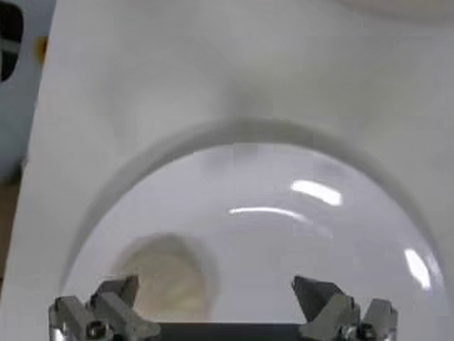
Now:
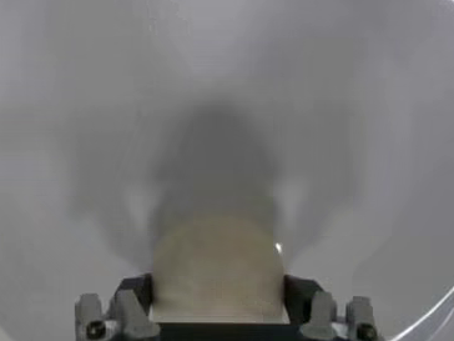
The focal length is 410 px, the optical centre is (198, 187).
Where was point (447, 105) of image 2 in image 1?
[411, 340]
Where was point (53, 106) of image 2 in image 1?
[141, 291]
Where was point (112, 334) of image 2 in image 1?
on the gripper
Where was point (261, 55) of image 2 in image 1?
[288, 281]
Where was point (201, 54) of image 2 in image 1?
[248, 273]
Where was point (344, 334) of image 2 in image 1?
on the gripper
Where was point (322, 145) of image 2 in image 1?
out of view
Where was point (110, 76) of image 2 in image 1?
[184, 277]
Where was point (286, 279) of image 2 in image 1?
on the gripper
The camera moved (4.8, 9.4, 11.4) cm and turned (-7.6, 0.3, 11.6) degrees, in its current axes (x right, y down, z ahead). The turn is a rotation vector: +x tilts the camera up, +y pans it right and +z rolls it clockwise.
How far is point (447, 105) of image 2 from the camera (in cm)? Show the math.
Match in image 1: (411, 340)
Lens distortion: small
Without the rotation = (411, 340) rotated by (7.6, -0.3, -11.6) degrees = (422, 237)
Parallax in y = 237 − 105 = 132 px
Pixels from centre = 237 − 187 = 50 px
Depth = (focal length × move down − pixels from centre × move ahead) / parallax = (410 × 9.4 − 50 × 11.4) / 132 = (3854 − 570) / 132 = 3284 / 132 = 24.9 cm
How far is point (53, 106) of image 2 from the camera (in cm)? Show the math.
Match in image 1: (141, 291)
Lens distortion: small
Without the rotation = (141, 291) rotated by (7.6, -0.3, -11.6) degrees = (156, 244)
Parallax in y = 244 − 106 = 138 px
Pixels from centre = 244 − 187 = 57 px
Depth = (focal length × move down − pixels from centre × move ahead) / parallax = (410 × 9.4 − 57 × 11.4) / 138 = (3854 − 649.8) / 138 = 3204.2 / 138 = 23.2 cm
